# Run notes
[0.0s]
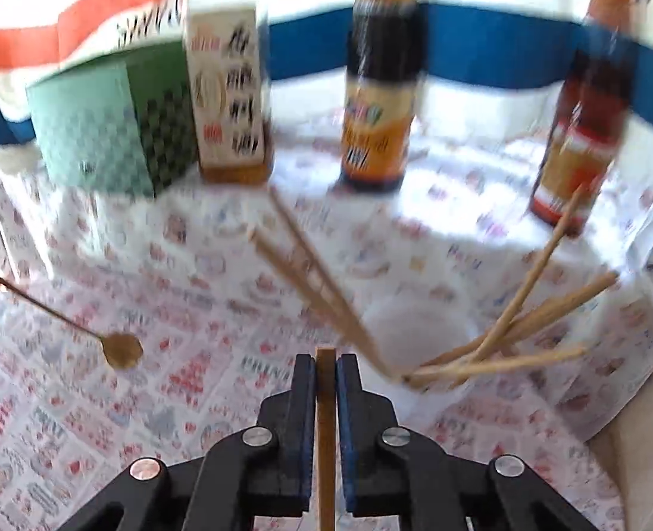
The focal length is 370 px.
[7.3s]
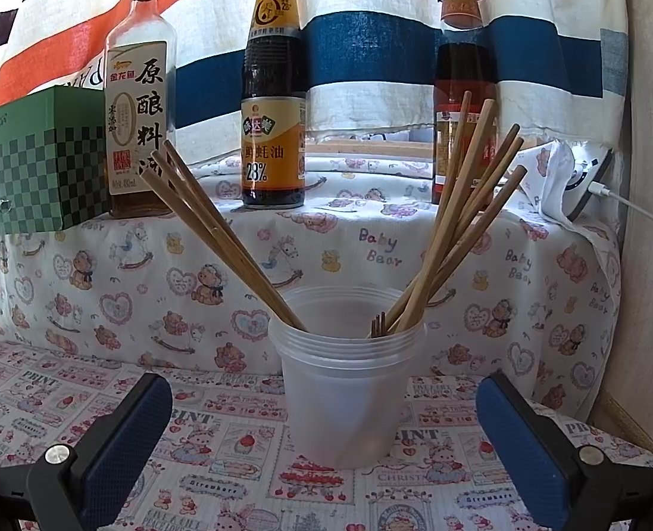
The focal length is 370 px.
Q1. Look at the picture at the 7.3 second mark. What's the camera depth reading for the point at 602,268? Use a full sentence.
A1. From the lens, the point at 602,268 is about 10 in away.

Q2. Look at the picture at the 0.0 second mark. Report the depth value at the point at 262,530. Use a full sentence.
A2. The point at 262,530 has a depth from the camera of 9 in.

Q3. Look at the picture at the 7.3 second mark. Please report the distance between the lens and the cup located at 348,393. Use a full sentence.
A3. The camera sees the cup located at 348,393 at a depth of 8 in.

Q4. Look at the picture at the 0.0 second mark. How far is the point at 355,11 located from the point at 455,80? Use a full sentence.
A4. The 3D distance between the point at 355,11 and the point at 455,80 comes to 4 in.

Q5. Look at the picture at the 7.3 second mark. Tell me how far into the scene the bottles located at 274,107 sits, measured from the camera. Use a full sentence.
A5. The camera is separated from the bottles located at 274,107 by 11 in.

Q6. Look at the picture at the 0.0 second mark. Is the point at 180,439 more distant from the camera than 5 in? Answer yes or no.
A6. yes

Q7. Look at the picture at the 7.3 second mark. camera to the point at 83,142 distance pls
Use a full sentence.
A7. The distance between the lens and the point at 83,142 is 11 in.

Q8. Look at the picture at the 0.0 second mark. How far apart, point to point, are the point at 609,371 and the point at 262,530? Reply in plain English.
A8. Straight-line distance, the point at 609,371 to the point at 262,530: 16 in.

